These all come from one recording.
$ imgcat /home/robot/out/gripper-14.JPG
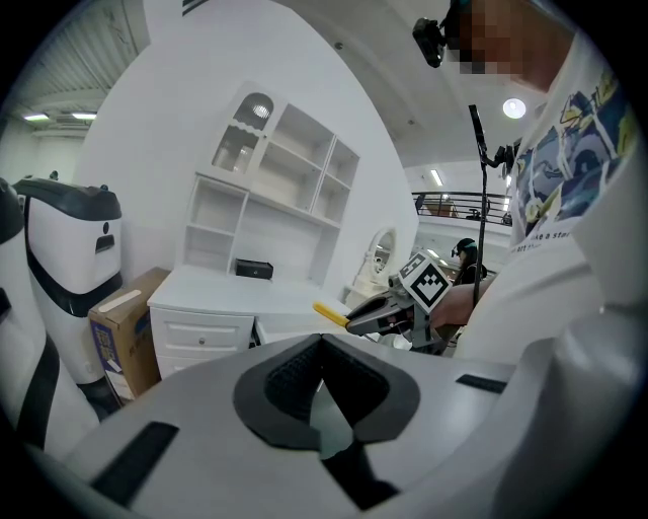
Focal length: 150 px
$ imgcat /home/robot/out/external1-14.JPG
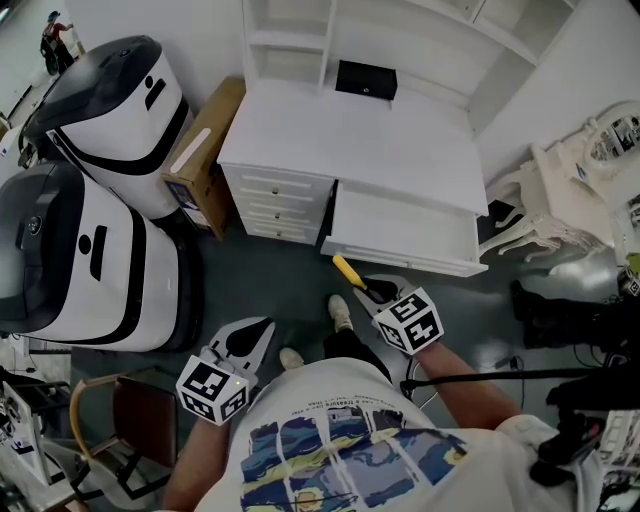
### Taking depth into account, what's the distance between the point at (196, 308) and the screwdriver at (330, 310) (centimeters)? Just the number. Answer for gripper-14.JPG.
45.3

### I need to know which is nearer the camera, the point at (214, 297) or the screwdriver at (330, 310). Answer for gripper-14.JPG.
screwdriver at (330, 310)

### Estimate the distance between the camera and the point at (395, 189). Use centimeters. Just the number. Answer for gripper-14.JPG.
169.2

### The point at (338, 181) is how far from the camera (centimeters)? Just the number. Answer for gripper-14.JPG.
98.7

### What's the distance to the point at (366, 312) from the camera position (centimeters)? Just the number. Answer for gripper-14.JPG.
28.5

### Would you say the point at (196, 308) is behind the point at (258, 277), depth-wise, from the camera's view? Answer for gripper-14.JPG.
No.

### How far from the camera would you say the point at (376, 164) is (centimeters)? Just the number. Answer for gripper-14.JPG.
140.9

